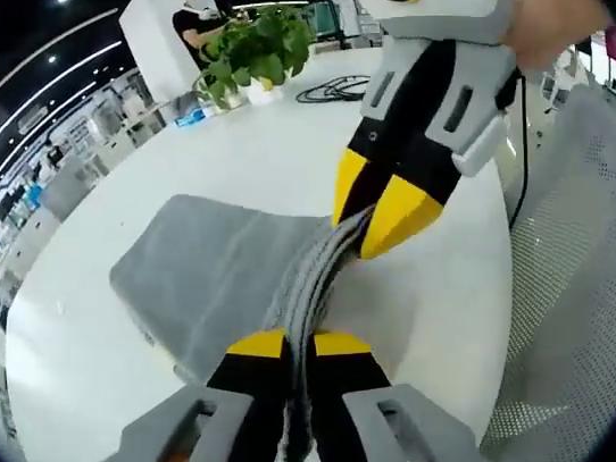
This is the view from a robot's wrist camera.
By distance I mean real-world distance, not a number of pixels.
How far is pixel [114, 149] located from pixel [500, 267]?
111.6 inches

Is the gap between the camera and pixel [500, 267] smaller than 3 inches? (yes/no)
No

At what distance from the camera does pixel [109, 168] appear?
70.7 inches

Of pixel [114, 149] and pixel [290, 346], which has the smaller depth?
Pixel [290, 346]

